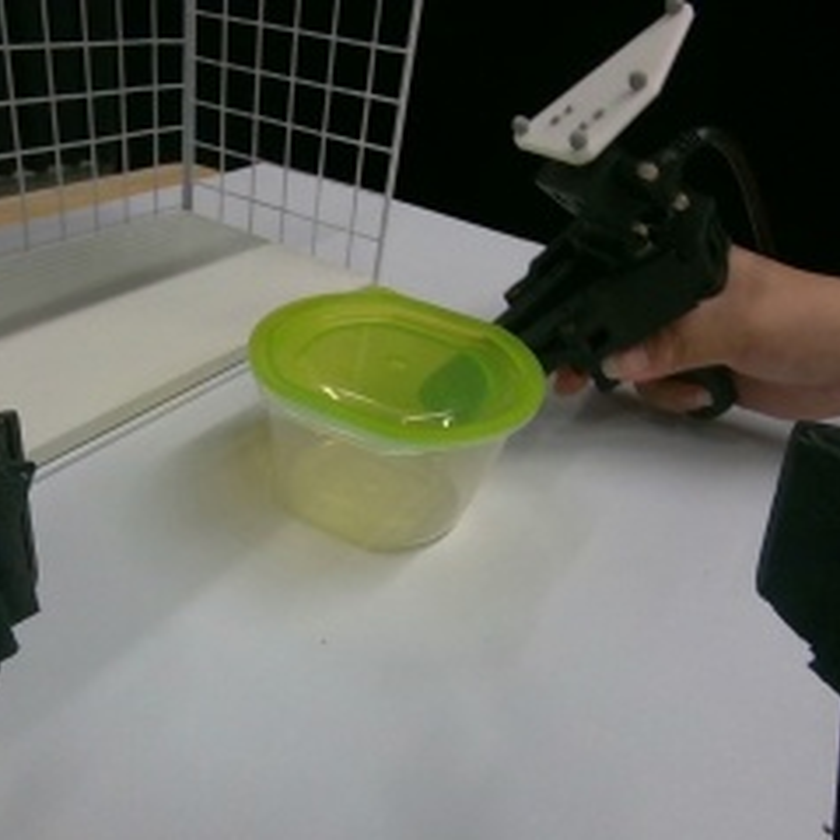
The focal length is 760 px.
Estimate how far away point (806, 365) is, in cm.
32.1
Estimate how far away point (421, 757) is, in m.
0.204
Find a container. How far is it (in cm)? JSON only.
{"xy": [400, 383], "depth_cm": 30.9}
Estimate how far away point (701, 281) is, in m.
0.296
